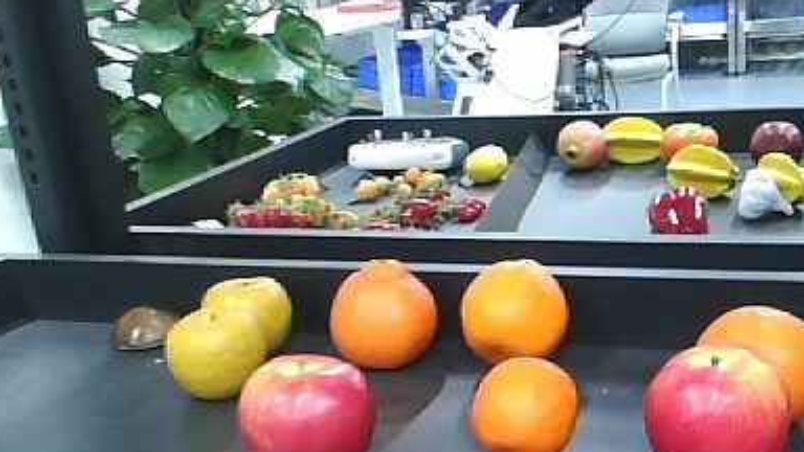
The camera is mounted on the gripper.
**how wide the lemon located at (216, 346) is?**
I'd say 7.9 centimeters.

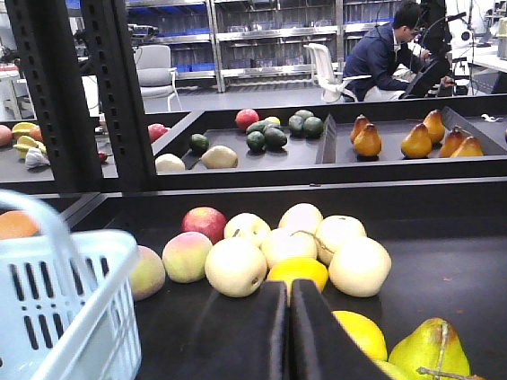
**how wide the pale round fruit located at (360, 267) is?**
I'd say 7.1 centimeters.

